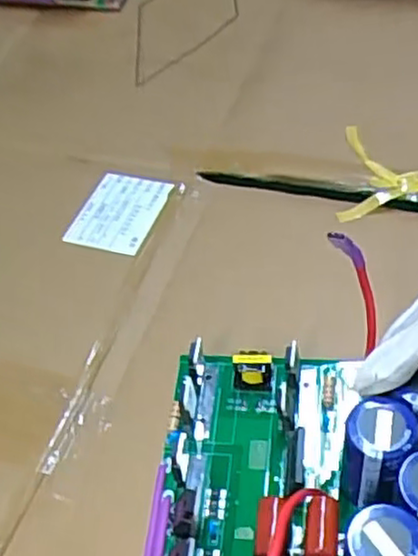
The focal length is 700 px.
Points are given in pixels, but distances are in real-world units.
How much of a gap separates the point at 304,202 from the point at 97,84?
0.645 ft

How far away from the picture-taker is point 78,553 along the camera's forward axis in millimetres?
313

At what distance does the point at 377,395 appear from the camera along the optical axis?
0.288 m

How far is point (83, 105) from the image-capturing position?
1.759ft

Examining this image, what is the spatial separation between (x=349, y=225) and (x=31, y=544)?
0.263m

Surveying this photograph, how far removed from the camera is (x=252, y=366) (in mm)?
346

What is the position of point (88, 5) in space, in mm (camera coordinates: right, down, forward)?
(-101, -228, 645)

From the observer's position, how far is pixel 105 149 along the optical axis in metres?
0.508

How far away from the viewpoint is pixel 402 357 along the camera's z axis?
281mm

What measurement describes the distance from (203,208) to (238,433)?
16.9 cm

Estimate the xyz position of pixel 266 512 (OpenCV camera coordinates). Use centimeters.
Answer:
(2.4, 10.0, 28.7)

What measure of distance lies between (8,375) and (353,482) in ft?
0.636

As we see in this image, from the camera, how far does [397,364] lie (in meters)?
0.280

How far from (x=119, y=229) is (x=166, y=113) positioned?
0.118 m

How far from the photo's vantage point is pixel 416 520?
0.248m

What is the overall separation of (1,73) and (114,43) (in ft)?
0.298

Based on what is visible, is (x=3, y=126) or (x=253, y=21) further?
(x=253, y=21)

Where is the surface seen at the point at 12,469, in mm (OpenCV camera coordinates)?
(-97, 95, 345)

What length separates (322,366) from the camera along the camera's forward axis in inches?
14.21
